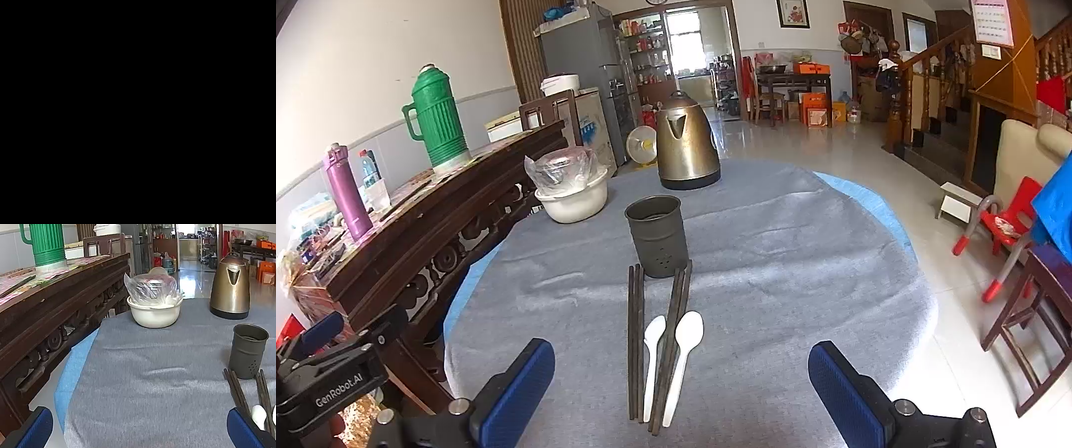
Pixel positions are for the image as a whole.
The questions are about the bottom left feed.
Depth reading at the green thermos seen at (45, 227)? 59.4 cm or so.
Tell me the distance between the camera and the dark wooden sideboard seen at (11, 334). Depth: 35.0 cm.
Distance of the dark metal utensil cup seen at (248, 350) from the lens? It's 36.6 cm away.
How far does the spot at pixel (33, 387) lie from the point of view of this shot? It's 41.6 cm away.
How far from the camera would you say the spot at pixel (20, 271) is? 96.0 cm or so.
